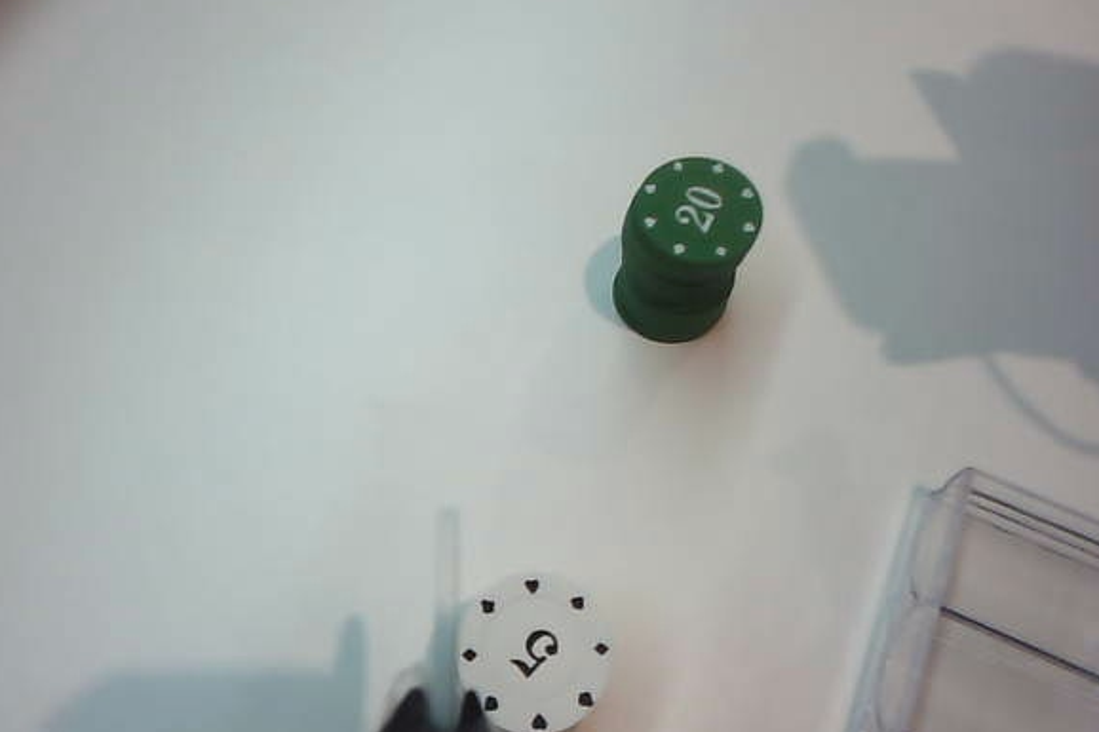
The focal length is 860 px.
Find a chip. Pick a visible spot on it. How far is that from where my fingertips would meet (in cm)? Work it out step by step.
Where the fingertips would meet: pixel (437, 726), depth ~ 9.5 cm
Chip: pixel (533, 649), depth ~ 21.2 cm
Ahead = object depth - fingertip depth = 21.2 - 9.5 = 11.7 cm
Right of the fingertips ~ 1.2 cm
Down from the fingertips ~ 2.8 cm
Total distance = sqrt(ahead**2 + right**2 + down**2) = sqrt(11.7**2 + 1.2**2 + 2.8**2) = 12.1 cm
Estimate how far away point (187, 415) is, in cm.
28.7
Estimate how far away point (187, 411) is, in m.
0.288
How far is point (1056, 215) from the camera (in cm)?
33.0
